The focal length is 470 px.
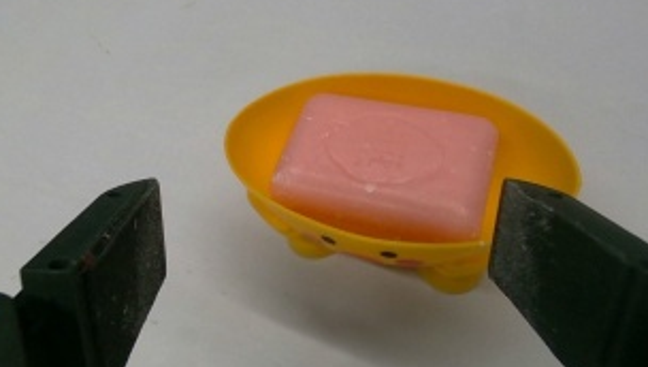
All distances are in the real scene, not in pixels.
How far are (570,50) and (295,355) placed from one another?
0.22 meters

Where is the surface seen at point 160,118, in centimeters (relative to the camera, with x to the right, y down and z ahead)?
(-10.0, -4.0, 27.7)

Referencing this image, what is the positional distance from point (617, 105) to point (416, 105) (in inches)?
4.58

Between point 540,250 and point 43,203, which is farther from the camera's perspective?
point 43,203

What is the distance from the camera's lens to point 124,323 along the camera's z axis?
78 millimetres

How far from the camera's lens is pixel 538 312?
90 mm

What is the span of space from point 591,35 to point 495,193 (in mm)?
146

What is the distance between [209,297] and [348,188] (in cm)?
8.7

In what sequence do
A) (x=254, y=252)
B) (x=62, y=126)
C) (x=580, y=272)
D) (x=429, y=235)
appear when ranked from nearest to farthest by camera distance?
1. (x=580, y=272)
2. (x=429, y=235)
3. (x=254, y=252)
4. (x=62, y=126)

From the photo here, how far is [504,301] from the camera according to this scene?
0.624 ft

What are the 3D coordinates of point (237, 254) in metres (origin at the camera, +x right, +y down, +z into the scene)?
(-0.041, 0.034, 0.217)

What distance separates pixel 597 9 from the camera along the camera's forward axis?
280mm

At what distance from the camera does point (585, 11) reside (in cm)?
28.1

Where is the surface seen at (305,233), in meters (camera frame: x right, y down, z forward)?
(-0.007, 0.018, 0.169)

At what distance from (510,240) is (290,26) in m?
0.25

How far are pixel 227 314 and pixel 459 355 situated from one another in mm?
97

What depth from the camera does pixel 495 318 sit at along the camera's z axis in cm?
18.7

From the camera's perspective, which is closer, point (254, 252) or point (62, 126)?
point (254, 252)

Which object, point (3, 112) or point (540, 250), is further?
point (3, 112)

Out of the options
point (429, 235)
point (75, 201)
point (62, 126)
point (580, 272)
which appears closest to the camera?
point (580, 272)

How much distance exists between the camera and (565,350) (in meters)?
0.08

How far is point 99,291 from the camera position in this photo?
0.07 metres

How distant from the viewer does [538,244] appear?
9.0 cm
